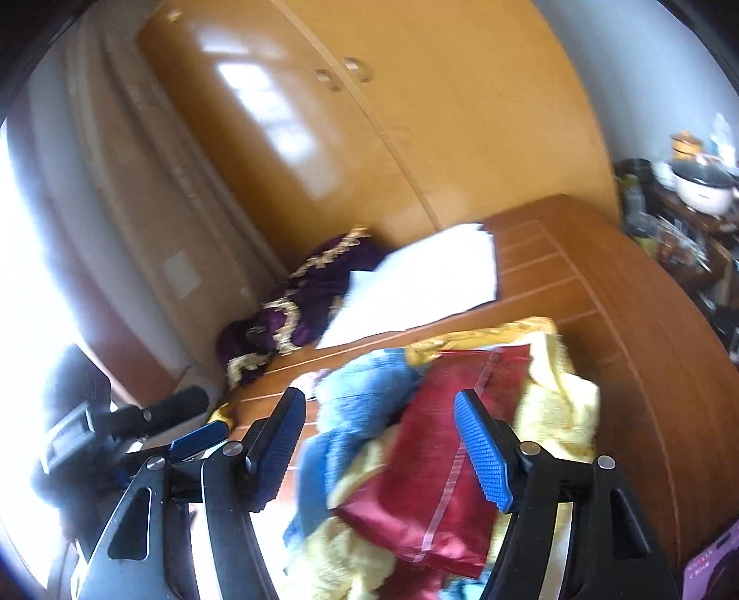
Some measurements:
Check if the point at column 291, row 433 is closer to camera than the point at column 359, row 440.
Yep

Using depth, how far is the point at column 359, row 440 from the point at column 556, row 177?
About 579 millimeters.

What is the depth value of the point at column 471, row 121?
Approximately 412 millimeters.

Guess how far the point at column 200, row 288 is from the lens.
506 millimeters from the camera.

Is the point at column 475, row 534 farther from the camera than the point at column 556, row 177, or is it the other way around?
The point at column 556, row 177 is the more distant one.

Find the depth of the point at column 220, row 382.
Approximately 542 millimeters.

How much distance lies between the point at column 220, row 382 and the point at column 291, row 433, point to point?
Just about 555 millimeters.

